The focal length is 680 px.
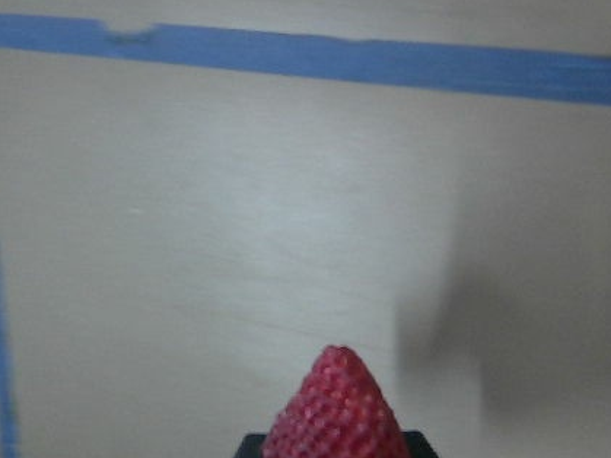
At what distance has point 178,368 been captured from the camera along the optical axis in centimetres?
20.7

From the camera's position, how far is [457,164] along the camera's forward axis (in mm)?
157

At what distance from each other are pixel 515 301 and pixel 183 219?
0.301 feet

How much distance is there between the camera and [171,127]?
0.18m

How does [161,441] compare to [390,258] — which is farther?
[161,441]

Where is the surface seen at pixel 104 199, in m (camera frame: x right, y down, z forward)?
(-0.060, -0.009, 0.201)

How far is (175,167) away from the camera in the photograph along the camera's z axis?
18.8 centimetres

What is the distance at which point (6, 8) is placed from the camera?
0.20 metres

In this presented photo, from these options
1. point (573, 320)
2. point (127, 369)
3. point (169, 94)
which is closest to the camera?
point (573, 320)

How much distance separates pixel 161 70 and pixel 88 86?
0.03m

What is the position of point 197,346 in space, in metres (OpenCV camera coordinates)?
(-0.032, 0.035, 0.202)

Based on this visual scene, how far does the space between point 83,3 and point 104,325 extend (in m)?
0.10

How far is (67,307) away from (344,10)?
131 mm

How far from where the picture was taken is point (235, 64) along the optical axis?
17.2 centimetres

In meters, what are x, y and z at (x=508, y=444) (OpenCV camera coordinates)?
(0.050, 0.054, 0.171)

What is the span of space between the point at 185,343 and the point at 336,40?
0.329 feet

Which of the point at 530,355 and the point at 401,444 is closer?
the point at 401,444

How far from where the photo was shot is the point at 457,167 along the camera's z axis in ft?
0.52

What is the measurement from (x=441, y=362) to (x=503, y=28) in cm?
8.1

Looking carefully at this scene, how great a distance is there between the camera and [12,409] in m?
0.24

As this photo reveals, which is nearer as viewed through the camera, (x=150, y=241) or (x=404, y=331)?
(x=404, y=331)

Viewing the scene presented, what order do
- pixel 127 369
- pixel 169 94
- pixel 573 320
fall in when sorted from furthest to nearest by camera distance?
pixel 127 369 → pixel 169 94 → pixel 573 320

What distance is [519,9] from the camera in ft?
0.47
